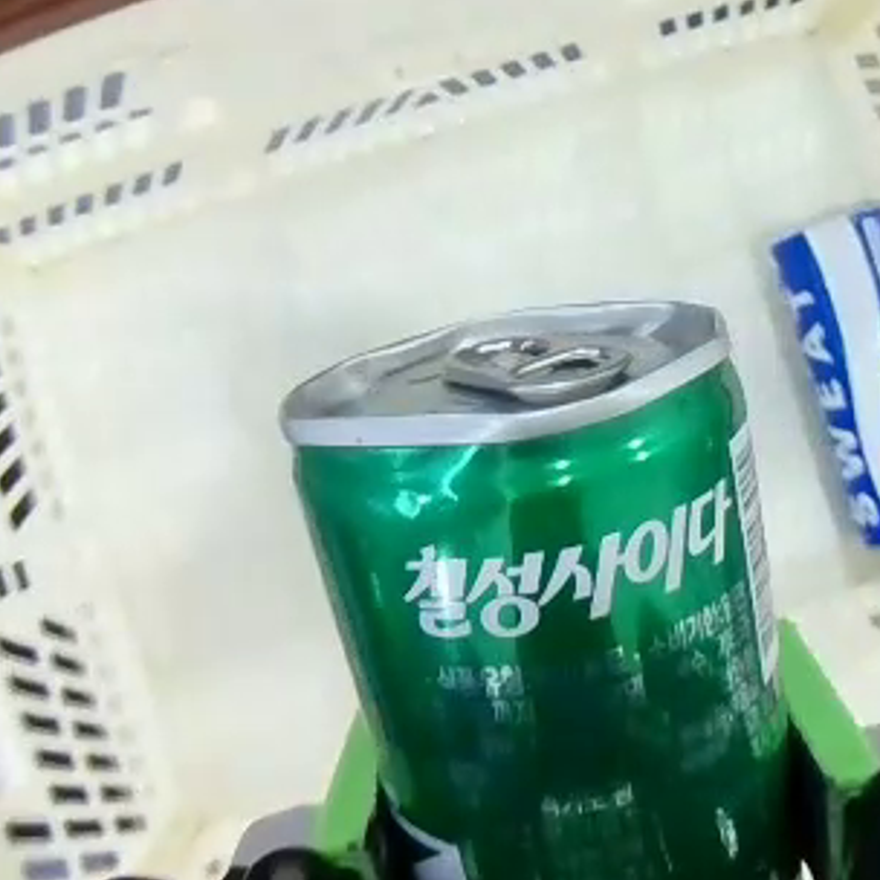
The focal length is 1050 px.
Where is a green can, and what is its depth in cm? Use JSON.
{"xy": [531, 487], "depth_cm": 9.3}
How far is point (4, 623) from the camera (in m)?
0.288
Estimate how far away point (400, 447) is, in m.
0.095
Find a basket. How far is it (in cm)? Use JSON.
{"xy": [41, 244], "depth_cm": 36.3}
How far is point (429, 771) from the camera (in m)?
0.104
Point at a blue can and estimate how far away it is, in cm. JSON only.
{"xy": [864, 337], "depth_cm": 38.6}
